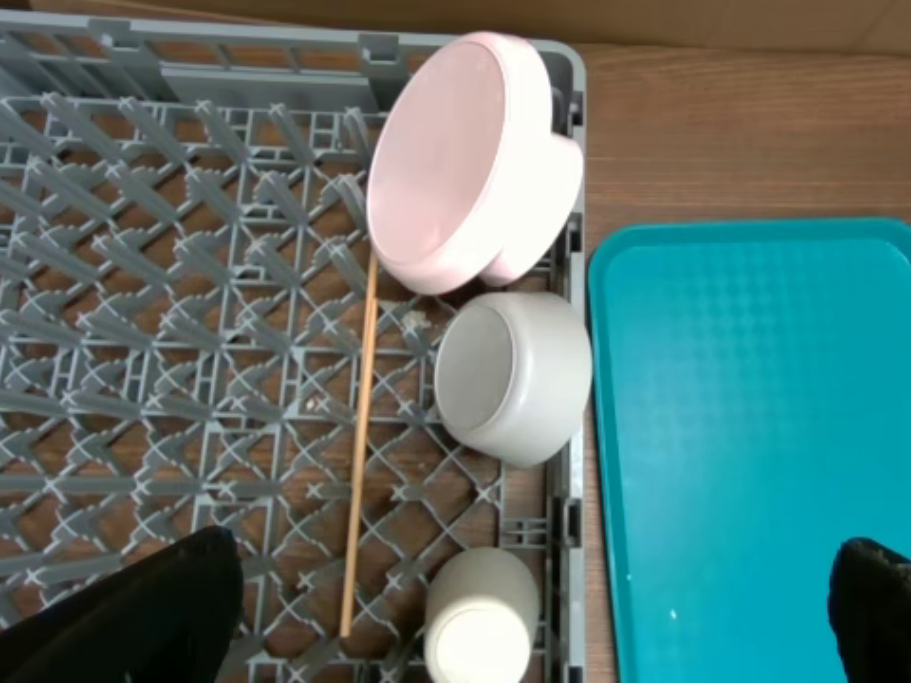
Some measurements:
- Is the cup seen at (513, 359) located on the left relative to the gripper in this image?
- yes
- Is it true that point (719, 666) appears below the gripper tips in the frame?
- Yes.
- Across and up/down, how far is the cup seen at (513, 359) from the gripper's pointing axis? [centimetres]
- You'd move 1.5 centimetres left and 9.6 centimetres down.
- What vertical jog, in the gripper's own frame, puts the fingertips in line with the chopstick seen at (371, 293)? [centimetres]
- You'd move 10.1 centimetres down.
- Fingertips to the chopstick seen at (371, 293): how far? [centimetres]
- Estimated at 40.6 centimetres.
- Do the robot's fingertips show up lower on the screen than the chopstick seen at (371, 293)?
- Yes.
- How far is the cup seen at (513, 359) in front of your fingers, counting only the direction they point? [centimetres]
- Approx. 25.1 centimetres.
